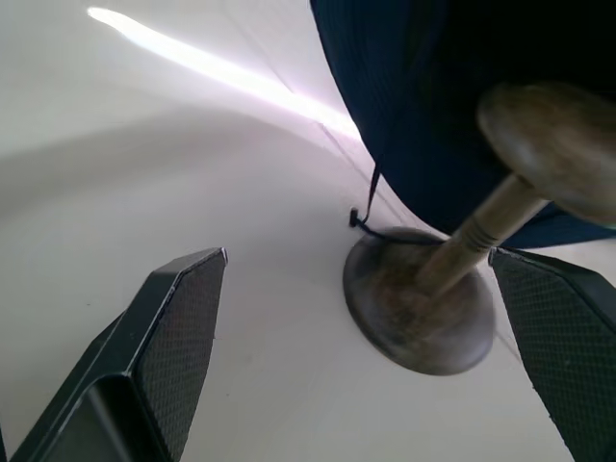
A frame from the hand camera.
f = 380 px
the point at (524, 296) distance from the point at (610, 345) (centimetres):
3
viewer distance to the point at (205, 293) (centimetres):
9
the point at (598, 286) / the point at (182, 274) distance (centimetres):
8
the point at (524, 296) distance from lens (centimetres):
9
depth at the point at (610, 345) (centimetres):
6
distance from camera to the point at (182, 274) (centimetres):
8
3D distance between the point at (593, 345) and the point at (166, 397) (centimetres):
8
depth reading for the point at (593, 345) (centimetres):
7
